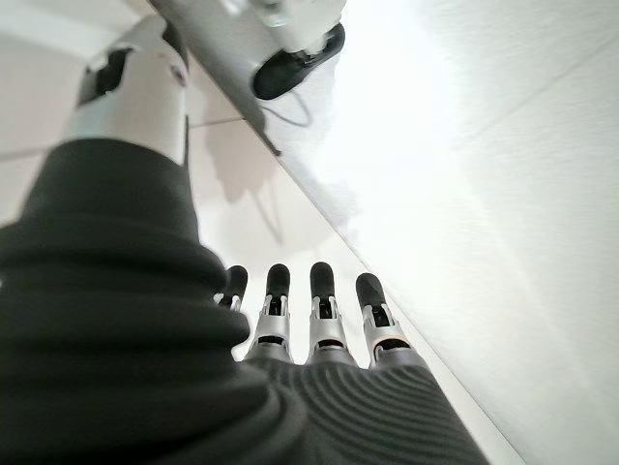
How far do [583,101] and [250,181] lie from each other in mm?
610

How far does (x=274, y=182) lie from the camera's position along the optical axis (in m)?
0.470

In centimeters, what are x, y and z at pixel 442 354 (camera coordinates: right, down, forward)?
(34.6, 31.0, 69.9)

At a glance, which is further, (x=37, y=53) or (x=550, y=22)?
(x=550, y=22)

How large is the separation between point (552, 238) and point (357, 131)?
0.443m

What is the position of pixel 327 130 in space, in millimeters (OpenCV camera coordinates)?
(77, -167, 600)

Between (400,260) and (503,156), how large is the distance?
27.5 centimetres

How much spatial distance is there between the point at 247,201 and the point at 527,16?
565 millimetres

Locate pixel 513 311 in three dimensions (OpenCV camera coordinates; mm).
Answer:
(475, 203, 662)

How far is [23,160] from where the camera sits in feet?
0.510

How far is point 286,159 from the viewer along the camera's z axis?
2.049 ft

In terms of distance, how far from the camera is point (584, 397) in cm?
68.8

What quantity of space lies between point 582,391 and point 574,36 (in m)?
0.724

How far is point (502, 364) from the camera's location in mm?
689

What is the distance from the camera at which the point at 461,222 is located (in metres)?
0.634

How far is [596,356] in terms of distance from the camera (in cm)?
66.6

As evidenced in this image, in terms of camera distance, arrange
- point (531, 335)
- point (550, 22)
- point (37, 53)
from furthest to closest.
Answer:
point (531, 335)
point (550, 22)
point (37, 53)

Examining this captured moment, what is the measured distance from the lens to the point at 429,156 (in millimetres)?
602

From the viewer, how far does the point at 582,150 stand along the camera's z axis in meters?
0.575

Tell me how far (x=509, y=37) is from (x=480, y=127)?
5.76 inches

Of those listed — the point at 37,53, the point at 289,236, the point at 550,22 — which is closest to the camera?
the point at 37,53

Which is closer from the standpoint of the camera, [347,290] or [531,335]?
[347,290]
